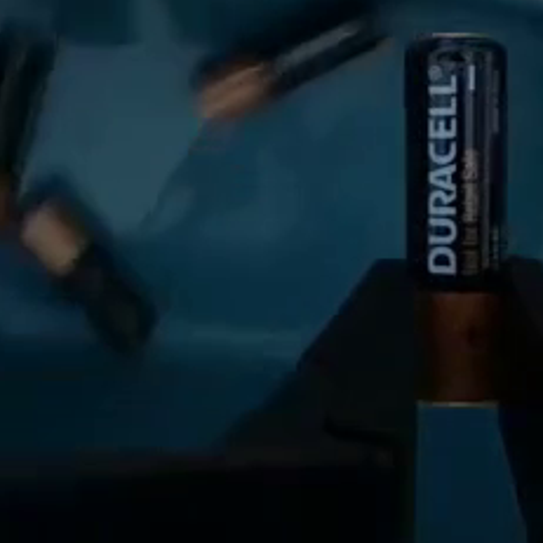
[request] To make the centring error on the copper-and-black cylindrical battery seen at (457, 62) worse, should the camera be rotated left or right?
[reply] left
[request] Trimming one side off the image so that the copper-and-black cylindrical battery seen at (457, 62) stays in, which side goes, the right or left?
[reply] left
